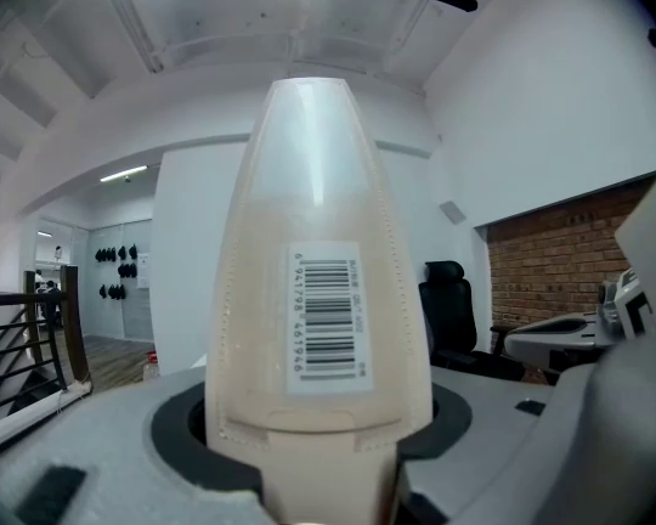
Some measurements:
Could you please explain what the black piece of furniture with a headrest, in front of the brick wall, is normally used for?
It is normally used for sitting on, such as while working at a desk.
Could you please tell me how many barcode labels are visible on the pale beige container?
One barcode label
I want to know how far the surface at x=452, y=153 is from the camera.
It's 140.7cm away.
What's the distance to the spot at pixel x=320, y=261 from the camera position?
7.7cm from the camera.
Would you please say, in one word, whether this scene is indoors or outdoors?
Indoors
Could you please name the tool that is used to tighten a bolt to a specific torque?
A torque wrench
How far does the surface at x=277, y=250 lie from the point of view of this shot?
Roughly 7.7cm from the viewpoint.
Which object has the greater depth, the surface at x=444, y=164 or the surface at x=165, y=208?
The surface at x=444, y=164, it's more distant.
